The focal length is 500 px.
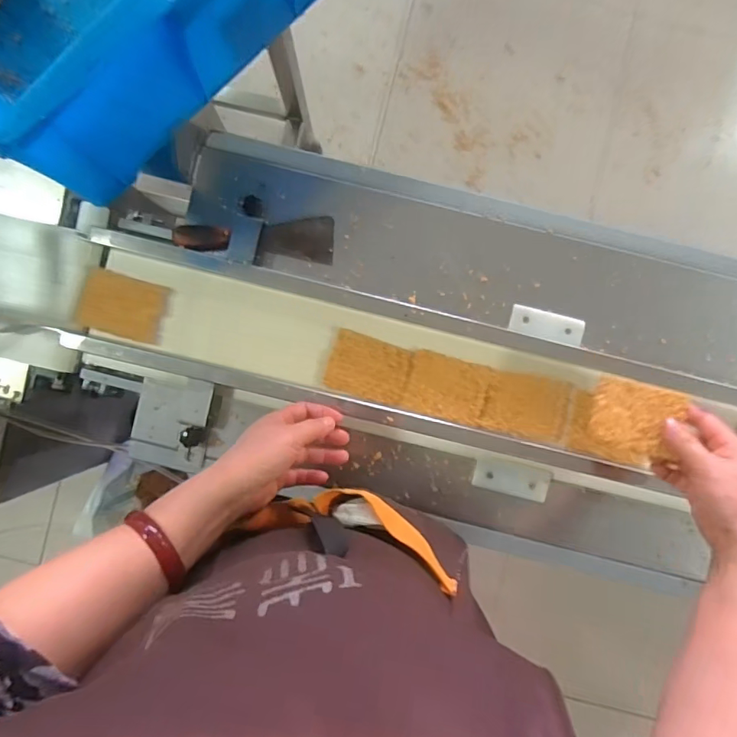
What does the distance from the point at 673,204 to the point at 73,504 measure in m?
1.74

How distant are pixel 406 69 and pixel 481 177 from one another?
34.1cm

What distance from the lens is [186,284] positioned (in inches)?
22.54

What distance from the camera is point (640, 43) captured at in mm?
1280

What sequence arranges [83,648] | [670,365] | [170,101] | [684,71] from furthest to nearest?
[684,71] > [670,365] > [170,101] > [83,648]

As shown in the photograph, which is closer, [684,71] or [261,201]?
[261,201]

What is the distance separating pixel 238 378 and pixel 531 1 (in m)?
1.35

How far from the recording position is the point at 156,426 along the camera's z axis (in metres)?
0.57

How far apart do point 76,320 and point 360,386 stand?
336 millimetres

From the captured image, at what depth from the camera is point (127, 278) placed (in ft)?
1.85

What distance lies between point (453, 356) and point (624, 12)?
4.192 ft

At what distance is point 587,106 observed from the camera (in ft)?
4.21

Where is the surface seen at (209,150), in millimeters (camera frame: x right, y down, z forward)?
(-183, -251, 575)

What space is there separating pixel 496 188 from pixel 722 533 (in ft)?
3.49

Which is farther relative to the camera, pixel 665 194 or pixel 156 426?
pixel 665 194

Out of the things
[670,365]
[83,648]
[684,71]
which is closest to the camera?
[83,648]

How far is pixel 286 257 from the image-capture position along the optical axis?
0.57 meters

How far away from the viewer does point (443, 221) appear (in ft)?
1.86

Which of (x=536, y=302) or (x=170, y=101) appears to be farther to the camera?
(x=536, y=302)

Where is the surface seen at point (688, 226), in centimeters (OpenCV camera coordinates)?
(84.6, -37.5, 131.8)

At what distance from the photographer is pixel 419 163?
1.29 metres

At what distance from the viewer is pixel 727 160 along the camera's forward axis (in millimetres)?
1308

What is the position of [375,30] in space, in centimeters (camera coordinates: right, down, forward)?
(1.9, -86.5, 127.6)
